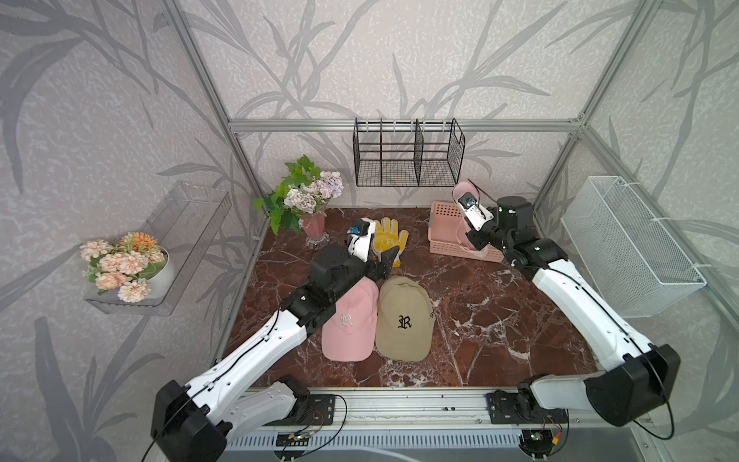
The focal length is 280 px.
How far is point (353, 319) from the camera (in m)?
0.83
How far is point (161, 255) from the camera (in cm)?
57.8
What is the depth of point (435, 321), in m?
0.90
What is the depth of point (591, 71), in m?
0.85
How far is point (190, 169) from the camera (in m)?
0.81
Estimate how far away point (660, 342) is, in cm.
70.9
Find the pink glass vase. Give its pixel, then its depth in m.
(317, 238), 1.071 m
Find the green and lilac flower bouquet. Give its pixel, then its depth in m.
(305, 189), 0.866 m
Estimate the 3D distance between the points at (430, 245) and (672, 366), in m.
0.70
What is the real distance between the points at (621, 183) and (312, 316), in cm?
87.3
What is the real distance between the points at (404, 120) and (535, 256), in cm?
63.9
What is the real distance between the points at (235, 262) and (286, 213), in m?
0.35
